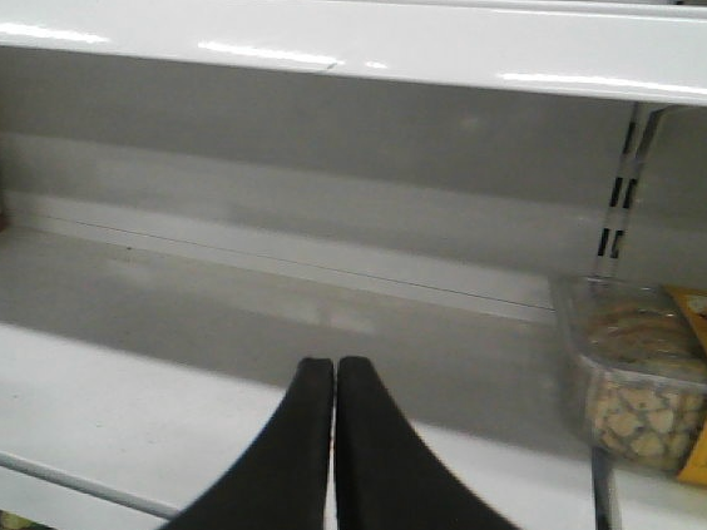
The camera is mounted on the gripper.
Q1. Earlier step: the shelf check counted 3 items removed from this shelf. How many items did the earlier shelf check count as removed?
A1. The earlier check counted 3 items removed.

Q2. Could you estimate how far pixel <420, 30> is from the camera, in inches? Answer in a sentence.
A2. The camera is 9.0 inches from pixel <420, 30>.

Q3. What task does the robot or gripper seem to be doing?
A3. Possibly stocking or picking shelf items

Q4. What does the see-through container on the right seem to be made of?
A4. Clear plastic

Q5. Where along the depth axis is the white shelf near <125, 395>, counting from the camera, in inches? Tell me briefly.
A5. Somewhere near 19.6 inches.

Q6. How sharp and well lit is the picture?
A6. It is somewhat soft and grainy, with dim grey light under the upper shelf.

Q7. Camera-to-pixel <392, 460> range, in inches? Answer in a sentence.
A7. I'd say 3.2 inches.

